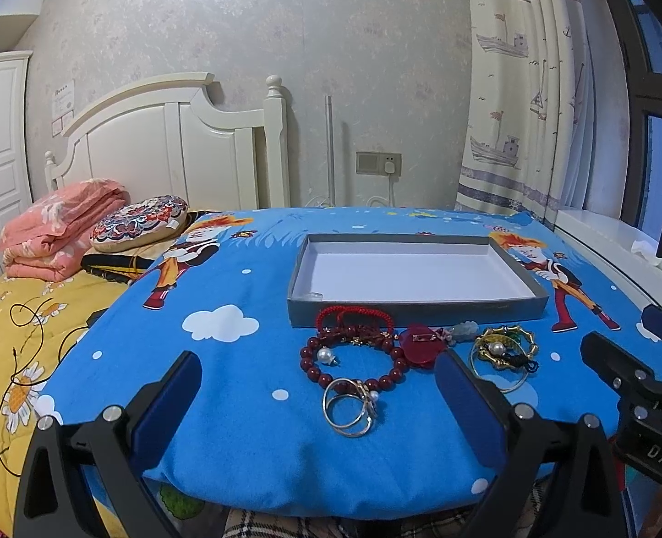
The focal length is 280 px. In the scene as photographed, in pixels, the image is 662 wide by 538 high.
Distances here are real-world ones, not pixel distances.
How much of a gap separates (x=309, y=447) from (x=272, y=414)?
4.0 cm

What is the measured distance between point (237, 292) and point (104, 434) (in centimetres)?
29.1

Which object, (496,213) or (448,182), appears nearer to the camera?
(496,213)

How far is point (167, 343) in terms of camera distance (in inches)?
9.71

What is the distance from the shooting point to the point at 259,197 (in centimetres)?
109.0

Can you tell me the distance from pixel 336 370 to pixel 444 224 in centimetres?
43.2

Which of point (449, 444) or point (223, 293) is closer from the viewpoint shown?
point (449, 444)

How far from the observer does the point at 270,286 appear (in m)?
0.348

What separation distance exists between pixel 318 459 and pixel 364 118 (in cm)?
107.2

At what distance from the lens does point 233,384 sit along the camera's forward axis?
20.9 centimetres

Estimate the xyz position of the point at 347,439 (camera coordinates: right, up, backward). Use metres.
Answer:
(0.012, -0.116, -0.167)

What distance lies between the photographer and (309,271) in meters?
0.363

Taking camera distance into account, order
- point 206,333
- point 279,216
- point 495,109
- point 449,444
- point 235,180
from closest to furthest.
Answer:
point 449,444 → point 206,333 → point 279,216 → point 495,109 → point 235,180

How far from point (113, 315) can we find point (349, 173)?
3.149 ft

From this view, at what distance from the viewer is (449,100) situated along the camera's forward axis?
0.895 m

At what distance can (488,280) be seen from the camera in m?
0.341

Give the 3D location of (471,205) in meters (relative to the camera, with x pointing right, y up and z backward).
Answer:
(0.438, 0.200, -0.790)

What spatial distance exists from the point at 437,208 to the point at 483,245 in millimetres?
757

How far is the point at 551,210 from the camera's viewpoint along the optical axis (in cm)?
51.0

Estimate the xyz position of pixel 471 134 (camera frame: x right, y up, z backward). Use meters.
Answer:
(0.453, 0.432, -0.753)

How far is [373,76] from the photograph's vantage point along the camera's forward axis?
878 millimetres

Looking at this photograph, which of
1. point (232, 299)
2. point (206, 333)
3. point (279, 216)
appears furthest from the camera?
point (279, 216)
